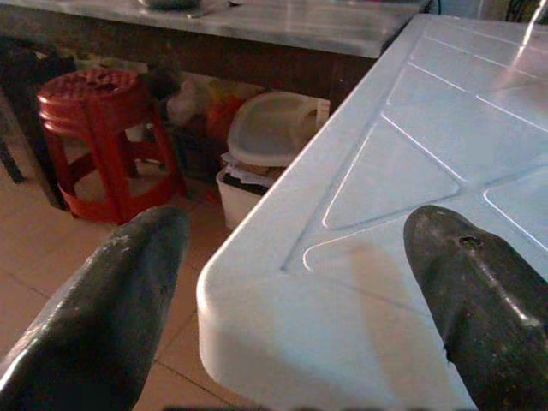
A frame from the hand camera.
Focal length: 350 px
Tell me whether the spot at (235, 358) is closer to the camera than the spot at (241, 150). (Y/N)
Y
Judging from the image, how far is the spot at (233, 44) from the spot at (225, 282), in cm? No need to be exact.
49 centimetres
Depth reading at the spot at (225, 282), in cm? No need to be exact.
12 centimetres
